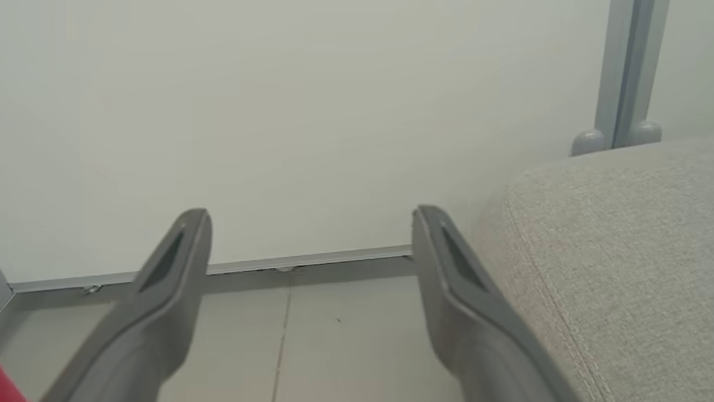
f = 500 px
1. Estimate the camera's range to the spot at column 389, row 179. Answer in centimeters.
I'd say 74 cm.
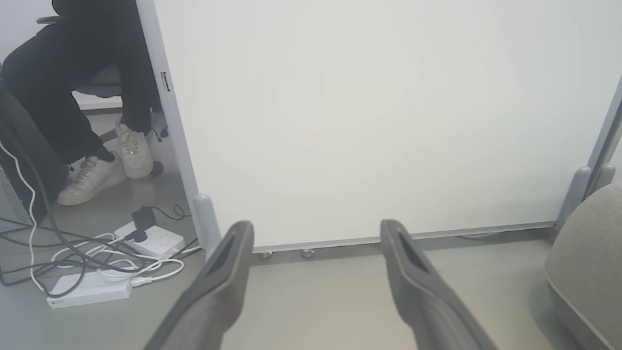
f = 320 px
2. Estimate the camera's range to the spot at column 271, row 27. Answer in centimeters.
I'd say 60 cm.
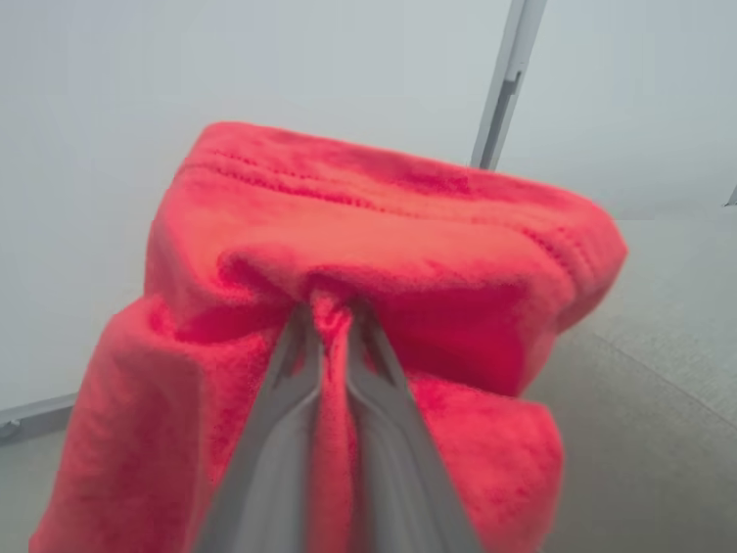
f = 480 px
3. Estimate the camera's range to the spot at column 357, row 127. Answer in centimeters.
I'd say 66 cm.
